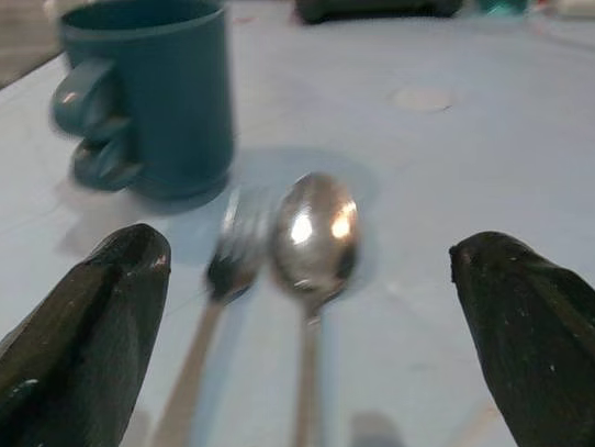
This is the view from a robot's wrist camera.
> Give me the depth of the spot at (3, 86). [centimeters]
39.4 centimeters
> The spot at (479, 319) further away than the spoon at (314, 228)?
no
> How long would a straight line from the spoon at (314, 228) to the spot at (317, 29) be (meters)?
0.381 meters
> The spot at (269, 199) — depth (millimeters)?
229 millimeters
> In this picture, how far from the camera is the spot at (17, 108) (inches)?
13.6 inches
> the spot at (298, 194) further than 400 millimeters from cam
no
